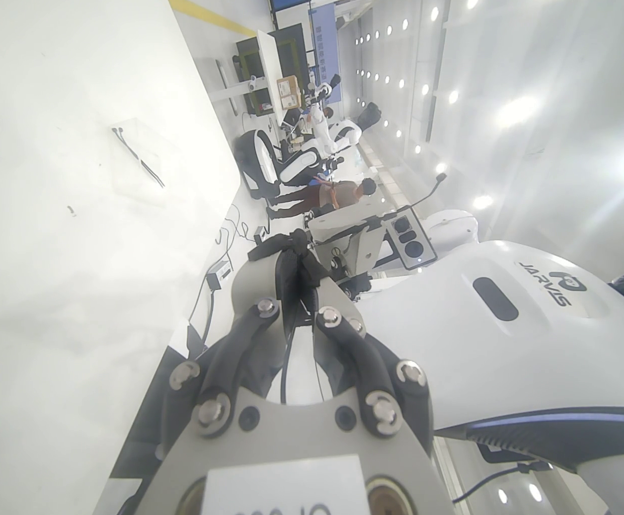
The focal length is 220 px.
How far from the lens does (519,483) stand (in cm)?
275.5

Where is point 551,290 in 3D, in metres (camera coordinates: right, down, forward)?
(0.287, 0.040, 0.283)

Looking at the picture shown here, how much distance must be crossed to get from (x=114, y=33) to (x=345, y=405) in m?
0.558

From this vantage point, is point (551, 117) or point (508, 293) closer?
point (508, 293)

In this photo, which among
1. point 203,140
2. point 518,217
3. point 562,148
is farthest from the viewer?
point 518,217

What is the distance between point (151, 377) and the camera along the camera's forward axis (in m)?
0.303

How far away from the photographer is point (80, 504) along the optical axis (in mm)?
207

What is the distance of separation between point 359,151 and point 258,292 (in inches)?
257.77

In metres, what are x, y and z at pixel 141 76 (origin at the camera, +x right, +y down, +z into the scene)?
(-0.291, -0.306, 0.369)

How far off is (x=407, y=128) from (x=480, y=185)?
240.1 centimetres

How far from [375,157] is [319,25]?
288.8 centimetres

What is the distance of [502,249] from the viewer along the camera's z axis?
35.7cm

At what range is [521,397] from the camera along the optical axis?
26.1cm

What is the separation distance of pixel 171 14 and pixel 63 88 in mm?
415

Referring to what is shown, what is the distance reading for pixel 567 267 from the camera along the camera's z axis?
30.9cm

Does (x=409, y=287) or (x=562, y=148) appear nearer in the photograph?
(x=409, y=287)

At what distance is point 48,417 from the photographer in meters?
0.195

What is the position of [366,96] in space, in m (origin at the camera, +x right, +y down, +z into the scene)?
(1.353, -4.059, 5.745)

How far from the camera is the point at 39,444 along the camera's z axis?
18.6 centimetres

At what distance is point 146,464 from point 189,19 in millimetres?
2763

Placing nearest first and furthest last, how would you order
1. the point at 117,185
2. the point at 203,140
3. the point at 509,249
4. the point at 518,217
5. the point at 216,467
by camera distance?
the point at 216,467, the point at 117,185, the point at 509,249, the point at 203,140, the point at 518,217

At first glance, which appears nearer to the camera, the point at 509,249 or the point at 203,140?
the point at 509,249

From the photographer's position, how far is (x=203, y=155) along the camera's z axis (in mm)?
526
